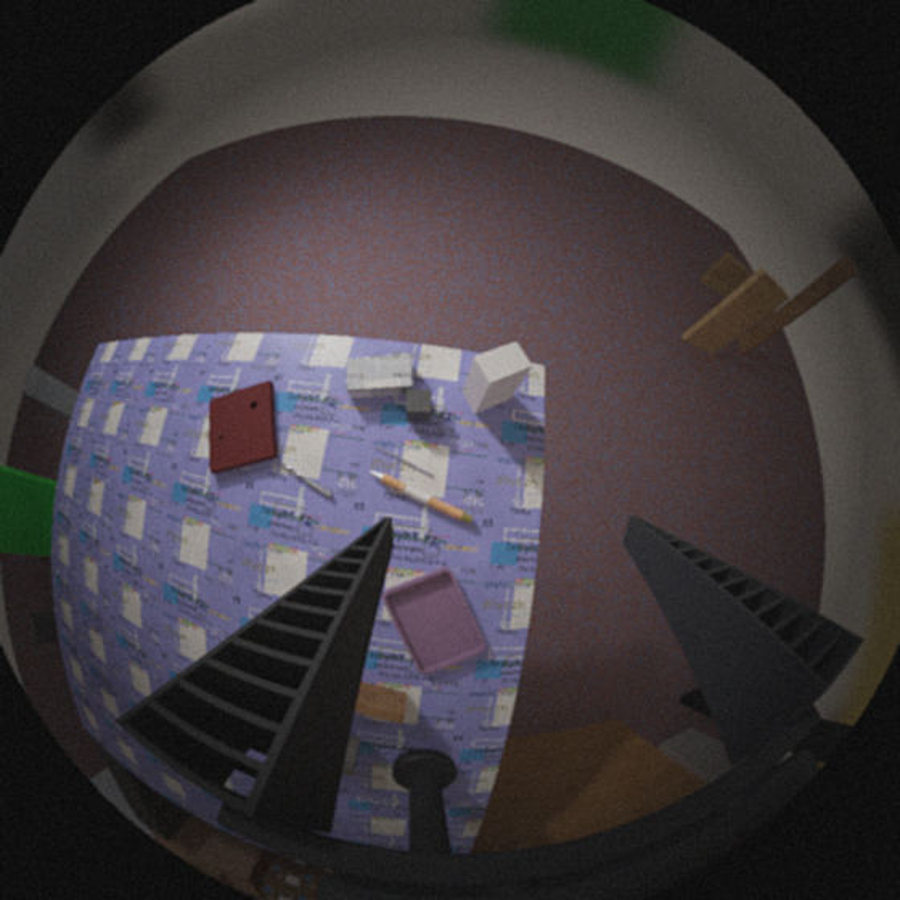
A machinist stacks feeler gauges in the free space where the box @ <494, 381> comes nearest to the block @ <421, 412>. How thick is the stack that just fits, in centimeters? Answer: 4.4
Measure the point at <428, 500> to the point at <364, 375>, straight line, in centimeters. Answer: 17.5
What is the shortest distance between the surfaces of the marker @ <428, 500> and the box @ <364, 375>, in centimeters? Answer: 9.9
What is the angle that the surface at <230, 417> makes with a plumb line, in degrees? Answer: 90
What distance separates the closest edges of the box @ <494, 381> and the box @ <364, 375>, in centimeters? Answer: 6.6
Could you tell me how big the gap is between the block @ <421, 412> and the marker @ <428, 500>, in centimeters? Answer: 7.4
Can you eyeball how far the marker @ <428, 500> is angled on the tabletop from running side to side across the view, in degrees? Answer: 25
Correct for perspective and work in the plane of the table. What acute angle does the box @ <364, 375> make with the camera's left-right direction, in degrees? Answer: 5
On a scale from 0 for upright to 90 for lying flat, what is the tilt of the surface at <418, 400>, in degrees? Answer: 90
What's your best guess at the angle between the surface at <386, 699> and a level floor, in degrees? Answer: 89
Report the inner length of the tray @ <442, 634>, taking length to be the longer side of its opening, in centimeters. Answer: 11.0
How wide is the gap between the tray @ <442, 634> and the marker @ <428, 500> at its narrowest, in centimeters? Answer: 5.7
